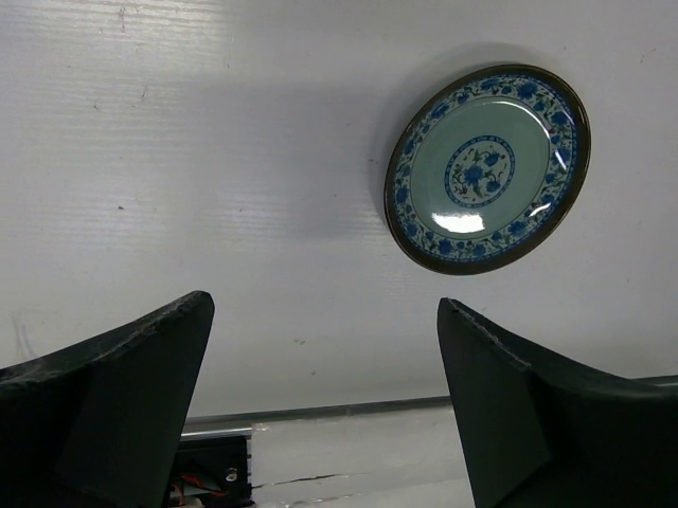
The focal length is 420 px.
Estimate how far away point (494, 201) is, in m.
0.308
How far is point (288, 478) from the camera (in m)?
0.431
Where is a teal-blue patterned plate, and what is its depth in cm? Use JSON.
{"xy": [488, 166], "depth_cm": 29.2}
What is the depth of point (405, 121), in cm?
26.9
